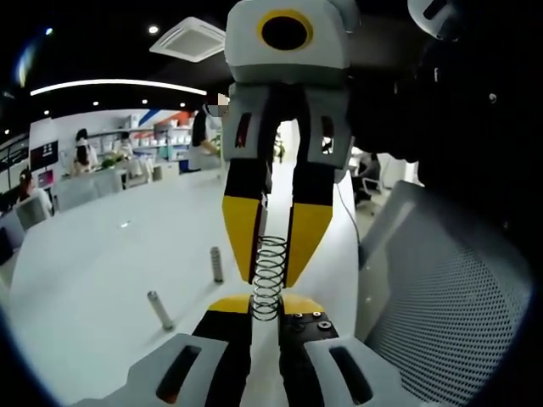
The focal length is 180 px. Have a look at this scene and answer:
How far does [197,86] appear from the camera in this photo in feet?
10.906

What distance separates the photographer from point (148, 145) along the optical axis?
10.978 feet

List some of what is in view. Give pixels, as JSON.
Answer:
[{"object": "spring", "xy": [270, 280]}]

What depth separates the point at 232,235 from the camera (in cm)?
9.2

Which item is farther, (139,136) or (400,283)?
(139,136)

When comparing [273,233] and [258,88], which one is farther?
[273,233]

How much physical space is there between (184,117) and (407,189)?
5.516 metres

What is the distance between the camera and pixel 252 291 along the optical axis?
230 millimetres

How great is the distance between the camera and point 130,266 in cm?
24.2

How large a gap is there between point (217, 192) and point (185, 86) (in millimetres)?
4187

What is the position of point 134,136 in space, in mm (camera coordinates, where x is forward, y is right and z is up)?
(3061, -3154, 1707)

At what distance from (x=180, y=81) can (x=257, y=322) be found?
461.8 centimetres

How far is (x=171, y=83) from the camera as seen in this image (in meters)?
2.939

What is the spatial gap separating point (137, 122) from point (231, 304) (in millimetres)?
5110

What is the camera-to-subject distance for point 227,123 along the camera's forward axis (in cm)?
10.2

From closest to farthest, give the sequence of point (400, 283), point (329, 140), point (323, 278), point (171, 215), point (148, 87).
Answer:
point (329, 140) < point (400, 283) < point (323, 278) < point (171, 215) < point (148, 87)

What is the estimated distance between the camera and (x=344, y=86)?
9.4cm

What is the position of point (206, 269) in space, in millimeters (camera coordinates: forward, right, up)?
(270, -103, -97)
